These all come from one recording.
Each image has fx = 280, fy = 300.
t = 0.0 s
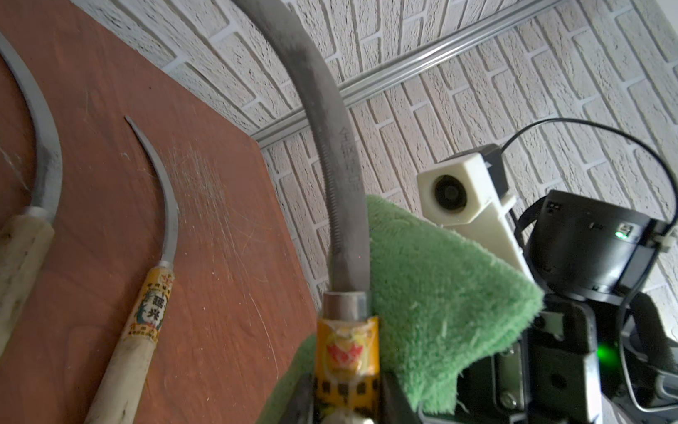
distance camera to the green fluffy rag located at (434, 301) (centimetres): 7.4
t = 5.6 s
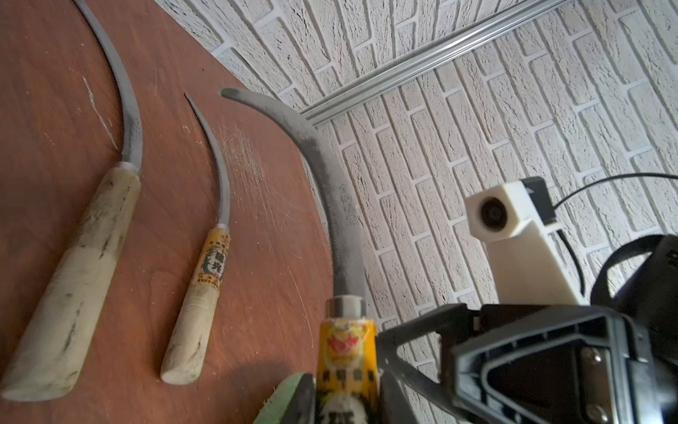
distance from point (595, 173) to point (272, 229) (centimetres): 65.8
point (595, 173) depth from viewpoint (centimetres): 56.8
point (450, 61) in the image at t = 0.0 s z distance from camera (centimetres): 65.6
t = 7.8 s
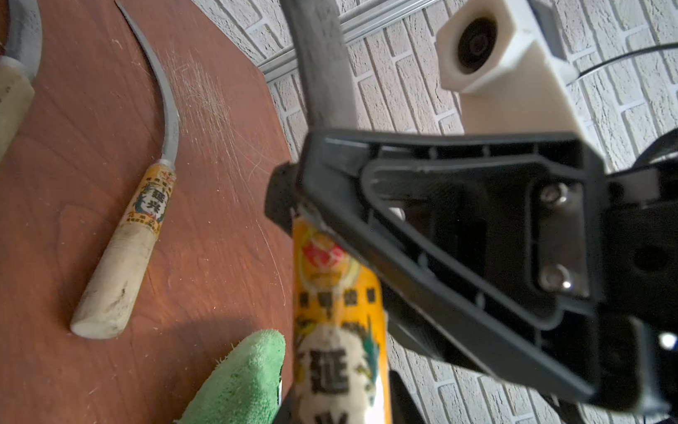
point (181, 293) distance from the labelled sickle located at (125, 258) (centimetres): 6.5
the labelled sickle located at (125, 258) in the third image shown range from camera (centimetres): 16.7
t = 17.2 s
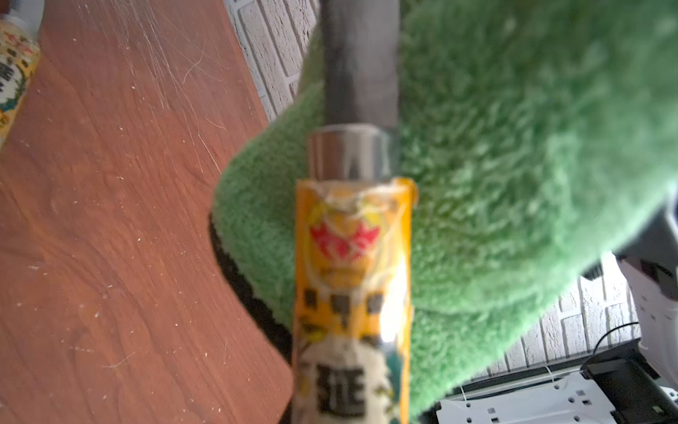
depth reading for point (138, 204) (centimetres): 21.0
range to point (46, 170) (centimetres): 16.2
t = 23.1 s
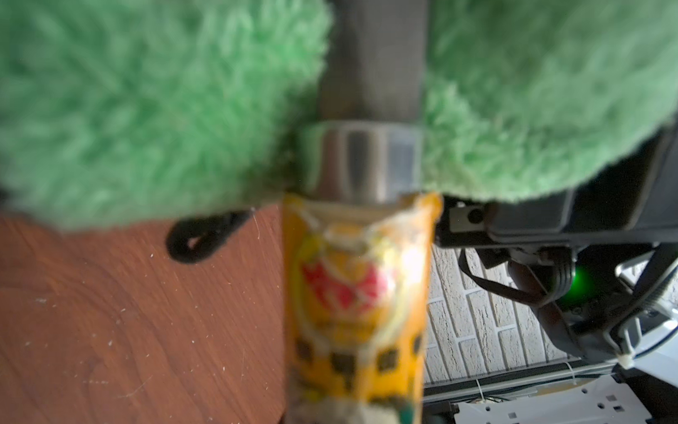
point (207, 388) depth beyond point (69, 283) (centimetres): 5.3
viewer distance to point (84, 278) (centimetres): 15.2
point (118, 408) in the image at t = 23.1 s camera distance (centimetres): 14.6
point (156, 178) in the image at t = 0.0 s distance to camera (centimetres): 30.6
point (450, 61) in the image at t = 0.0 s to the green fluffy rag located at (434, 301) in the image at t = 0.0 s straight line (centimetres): 72.0
